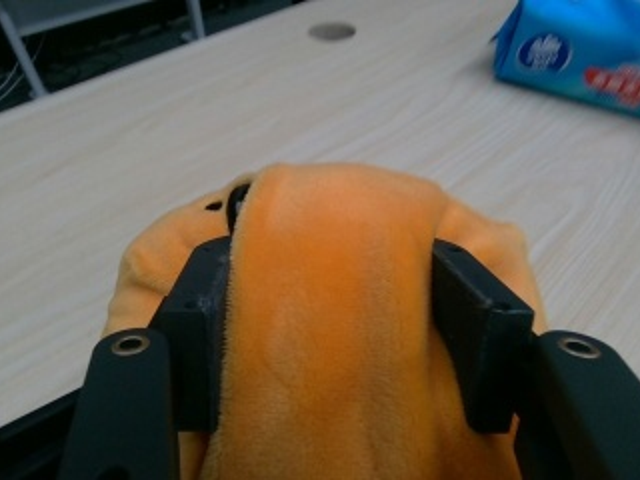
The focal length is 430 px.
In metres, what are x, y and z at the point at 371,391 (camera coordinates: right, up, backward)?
(0.009, -0.028, -0.083)

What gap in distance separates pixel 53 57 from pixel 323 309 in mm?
2318

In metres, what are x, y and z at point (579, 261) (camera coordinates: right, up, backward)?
(0.134, -0.011, -0.236)

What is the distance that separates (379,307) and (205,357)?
3.6 centimetres

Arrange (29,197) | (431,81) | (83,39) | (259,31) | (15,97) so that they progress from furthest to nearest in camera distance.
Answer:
(83,39)
(15,97)
(259,31)
(431,81)
(29,197)

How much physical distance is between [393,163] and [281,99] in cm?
12.0

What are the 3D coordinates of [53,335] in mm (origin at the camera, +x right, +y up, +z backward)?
(-131, -47, -202)

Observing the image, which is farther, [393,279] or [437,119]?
[437,119]

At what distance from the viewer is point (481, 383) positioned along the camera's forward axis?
0.255 ft

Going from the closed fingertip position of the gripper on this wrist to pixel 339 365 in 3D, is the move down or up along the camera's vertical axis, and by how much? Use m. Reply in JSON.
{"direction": "down", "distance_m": 0.017}

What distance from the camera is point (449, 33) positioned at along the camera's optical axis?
0.437 metres

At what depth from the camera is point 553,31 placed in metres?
0.321

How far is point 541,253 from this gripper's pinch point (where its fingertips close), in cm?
17.1

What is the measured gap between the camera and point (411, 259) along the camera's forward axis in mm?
95

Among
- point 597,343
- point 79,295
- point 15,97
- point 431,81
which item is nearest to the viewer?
point 597,343

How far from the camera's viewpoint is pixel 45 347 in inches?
7.76

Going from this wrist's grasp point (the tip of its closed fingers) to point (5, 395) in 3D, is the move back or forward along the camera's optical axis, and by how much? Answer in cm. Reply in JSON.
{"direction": "forward", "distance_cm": 6.8}

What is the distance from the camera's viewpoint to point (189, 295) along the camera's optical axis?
74mm

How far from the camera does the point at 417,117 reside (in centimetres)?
33.3

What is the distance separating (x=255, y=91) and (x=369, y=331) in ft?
1.056

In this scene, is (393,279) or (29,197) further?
(29,197)

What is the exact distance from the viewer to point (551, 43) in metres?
0.324

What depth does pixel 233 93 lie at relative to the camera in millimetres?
363

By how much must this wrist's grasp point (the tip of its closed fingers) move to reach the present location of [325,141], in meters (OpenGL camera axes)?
(0.001, 0.078, -0.200)

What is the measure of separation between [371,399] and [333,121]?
0.907 ft
